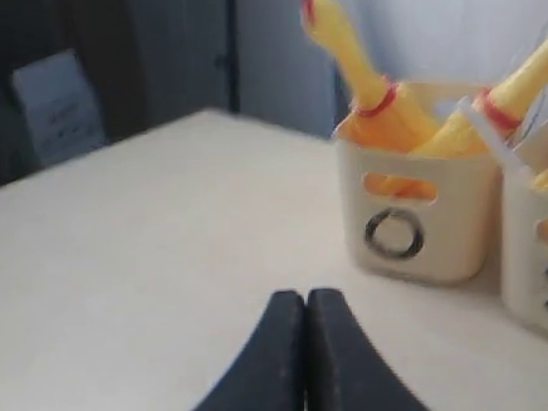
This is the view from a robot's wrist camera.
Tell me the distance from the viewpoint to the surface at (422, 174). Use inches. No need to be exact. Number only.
23
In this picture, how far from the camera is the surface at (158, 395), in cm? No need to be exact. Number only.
56
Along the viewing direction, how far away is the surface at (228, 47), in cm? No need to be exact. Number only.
129
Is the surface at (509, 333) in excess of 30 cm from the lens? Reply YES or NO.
YES
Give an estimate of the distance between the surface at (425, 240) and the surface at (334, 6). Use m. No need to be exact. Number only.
0.25
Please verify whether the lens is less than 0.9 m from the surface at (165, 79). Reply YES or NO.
NO
